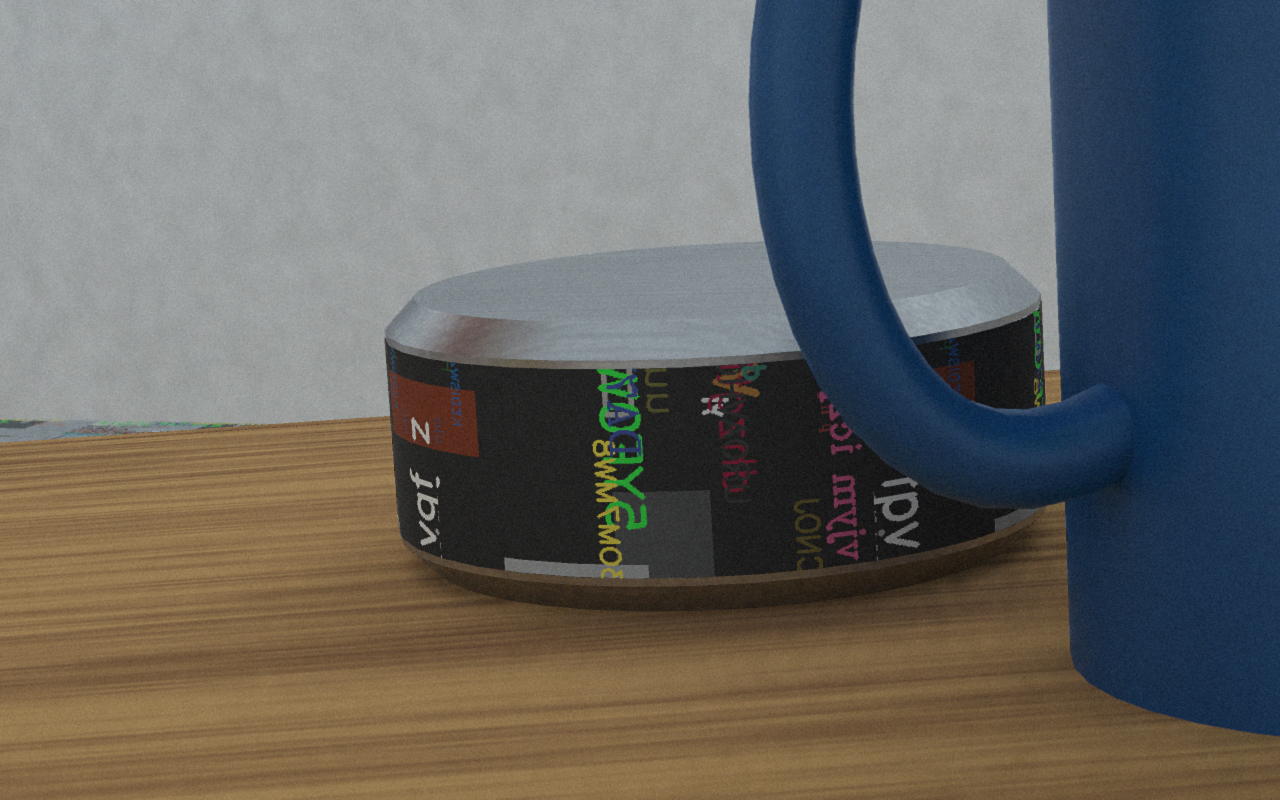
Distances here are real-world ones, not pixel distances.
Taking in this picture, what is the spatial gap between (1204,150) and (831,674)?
7.3 centimetres

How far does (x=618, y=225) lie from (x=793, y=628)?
389.6 cm

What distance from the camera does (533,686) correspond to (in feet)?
1.034

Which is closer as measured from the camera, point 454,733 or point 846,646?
point 454,733

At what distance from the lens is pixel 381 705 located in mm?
311

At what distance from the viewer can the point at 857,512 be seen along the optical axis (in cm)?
34.1

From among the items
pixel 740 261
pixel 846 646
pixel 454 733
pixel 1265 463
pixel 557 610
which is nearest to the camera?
pixel 1265 463

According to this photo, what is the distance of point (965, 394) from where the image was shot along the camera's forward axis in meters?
0.348

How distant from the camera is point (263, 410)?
4746 mm

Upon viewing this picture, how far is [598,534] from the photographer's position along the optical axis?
0.342 meters

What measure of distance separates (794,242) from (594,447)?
0.072m

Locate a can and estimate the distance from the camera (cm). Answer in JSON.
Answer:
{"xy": [683, 430], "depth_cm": 33.7}

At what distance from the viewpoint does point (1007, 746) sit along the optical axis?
282mm

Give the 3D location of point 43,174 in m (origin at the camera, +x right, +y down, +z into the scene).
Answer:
(-1.027, -0.388, 4.986)

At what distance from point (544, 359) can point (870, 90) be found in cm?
360.7

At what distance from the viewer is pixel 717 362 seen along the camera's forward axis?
0.335 metres

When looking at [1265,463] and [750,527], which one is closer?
[1265,463]

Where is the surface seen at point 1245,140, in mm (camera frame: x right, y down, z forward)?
(57, -24, 272)
